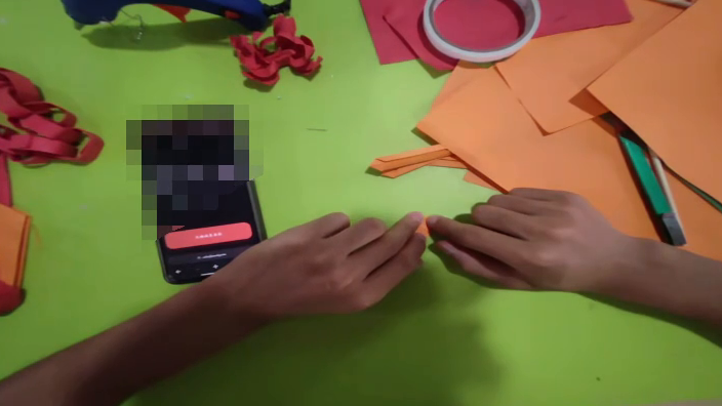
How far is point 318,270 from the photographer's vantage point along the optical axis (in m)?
0.18

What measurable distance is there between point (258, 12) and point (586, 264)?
1.090 feet

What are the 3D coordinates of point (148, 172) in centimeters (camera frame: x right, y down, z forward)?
(-16.1, -3.0, 26.7)

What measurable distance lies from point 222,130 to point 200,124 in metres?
0.02

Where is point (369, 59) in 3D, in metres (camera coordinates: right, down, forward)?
(0.008, -0.154, 0.266)

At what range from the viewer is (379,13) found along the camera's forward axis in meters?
0.27

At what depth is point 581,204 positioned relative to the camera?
0.19 meters

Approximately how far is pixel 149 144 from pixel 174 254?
4.47 inches

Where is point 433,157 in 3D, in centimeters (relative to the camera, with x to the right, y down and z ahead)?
(5.8, -4.6, 24.8)

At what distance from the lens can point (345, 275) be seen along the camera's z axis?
181mm

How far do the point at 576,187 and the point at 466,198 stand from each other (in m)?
0.09

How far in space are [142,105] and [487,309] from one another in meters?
0.34

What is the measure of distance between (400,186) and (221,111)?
0.16m

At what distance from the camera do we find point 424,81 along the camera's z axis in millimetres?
261

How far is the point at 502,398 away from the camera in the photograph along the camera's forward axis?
0.778 ft

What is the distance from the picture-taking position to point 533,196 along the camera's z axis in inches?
8.30

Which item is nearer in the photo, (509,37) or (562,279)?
(562,279)

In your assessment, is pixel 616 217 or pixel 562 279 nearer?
pixel 562 279

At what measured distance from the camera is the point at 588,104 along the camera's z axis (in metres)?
0.24

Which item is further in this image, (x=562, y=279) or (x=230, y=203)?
(x=230, y=203)

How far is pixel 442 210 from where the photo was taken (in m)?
0.25
